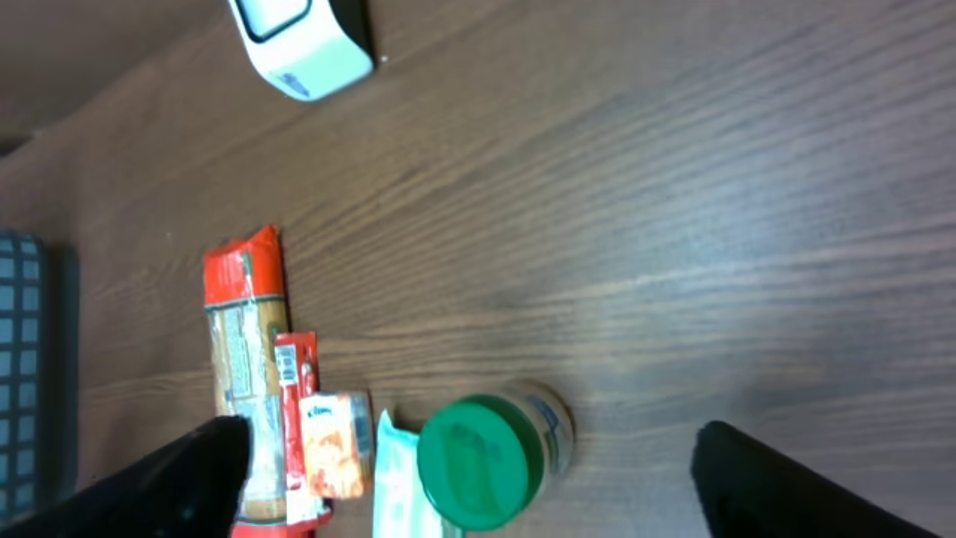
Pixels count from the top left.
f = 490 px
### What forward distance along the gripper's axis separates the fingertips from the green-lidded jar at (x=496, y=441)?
11.4cm

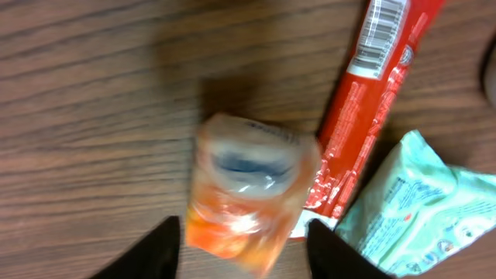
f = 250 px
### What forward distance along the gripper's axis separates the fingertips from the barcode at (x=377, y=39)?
4.2cm

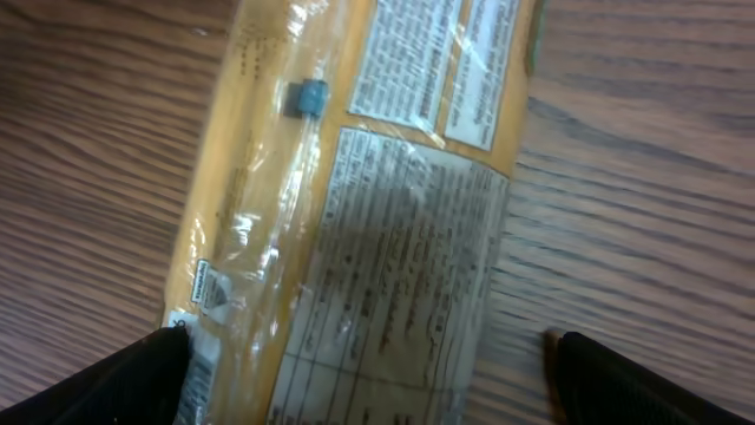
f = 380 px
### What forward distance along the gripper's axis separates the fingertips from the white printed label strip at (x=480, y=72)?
1.8cm

